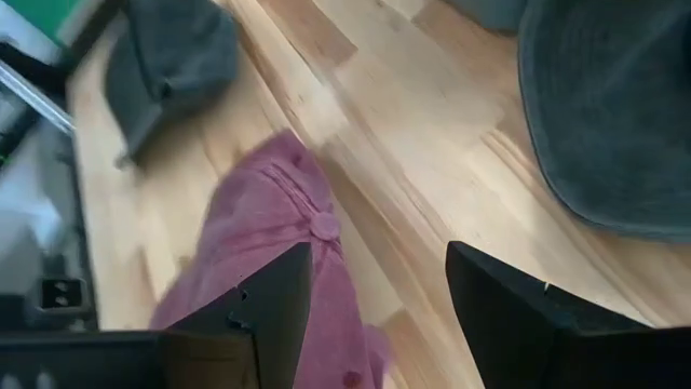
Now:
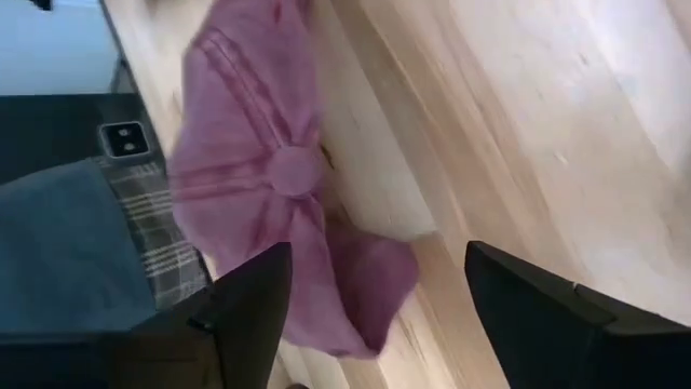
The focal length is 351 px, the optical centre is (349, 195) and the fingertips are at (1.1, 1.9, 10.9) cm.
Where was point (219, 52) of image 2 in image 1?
[269, 169]
